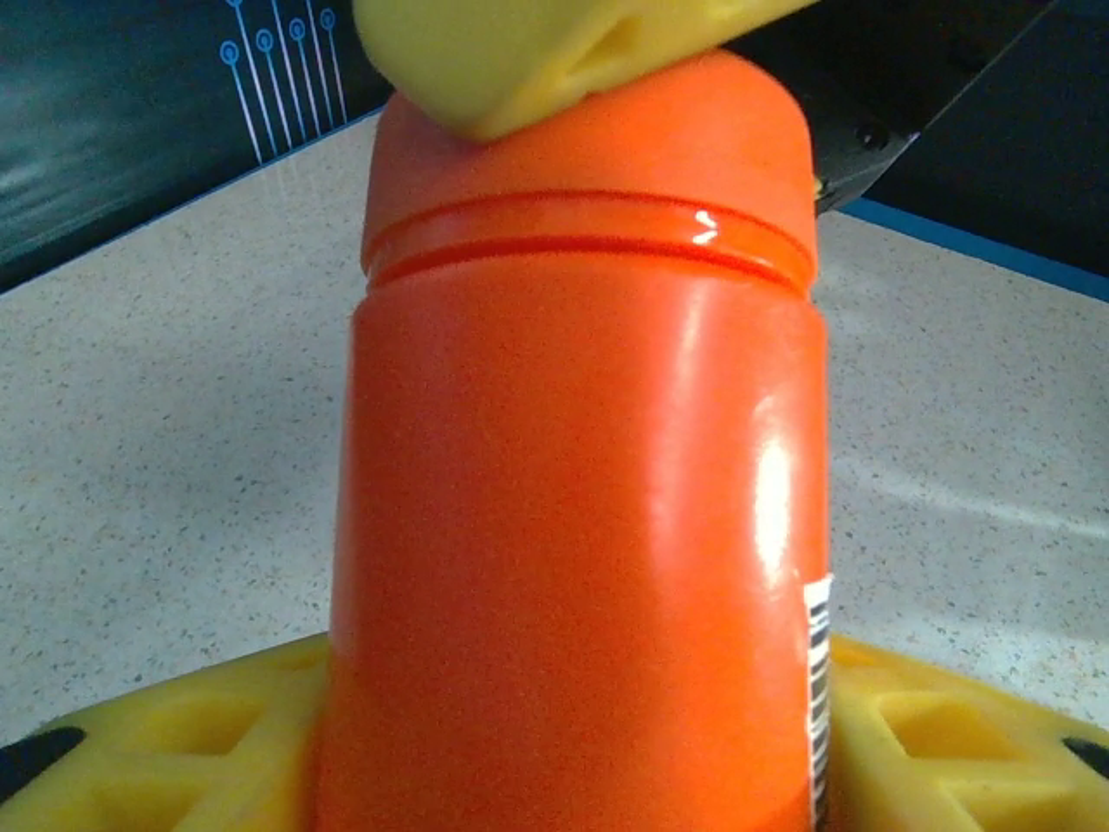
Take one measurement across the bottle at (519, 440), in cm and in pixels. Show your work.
Physical size ≈ 4.4 cm
Edge pixels: (343, 440), (827, 440)
Size in pixels = 827 − 343 = 484 px
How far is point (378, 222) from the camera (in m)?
0.061
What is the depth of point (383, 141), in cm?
6.3
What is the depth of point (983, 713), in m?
0.062
